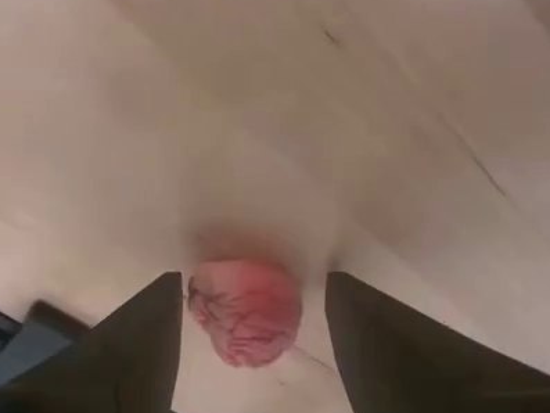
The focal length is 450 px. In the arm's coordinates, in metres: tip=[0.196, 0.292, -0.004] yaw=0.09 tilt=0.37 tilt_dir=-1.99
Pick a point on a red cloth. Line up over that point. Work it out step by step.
Red cloth: pixel (244, 302)
Spot straight below the gripper: (261, 286)
Error right in the image ≈ -0.004 m
Error up in the image ≈ 0.003 m
Image right, in the arm's axes = (cos(yaw), sin(yaw)) = (cos(0.09), sin(0.09)) = (0.996, 0.090)
Image up, in the arm's axes = (-sin(yaw), cos(yaw)) = (-0.090, 0.996)
Move = error right × image right + error up × image up = -0.004 × (0.996, 0.090) + 0.003 × (-0.090, 0.996) = (-0.004, 0.003) m
New position = tip + move = (0.196, 0.292) + (-0.004, 0.003) = (0.192, 0.295) m
Length of the move = √((-0.004)² + 0.003²) = 0.005 m
Lined up to begin with (within 0.02 m)? 0.005 < 0.02, so yes
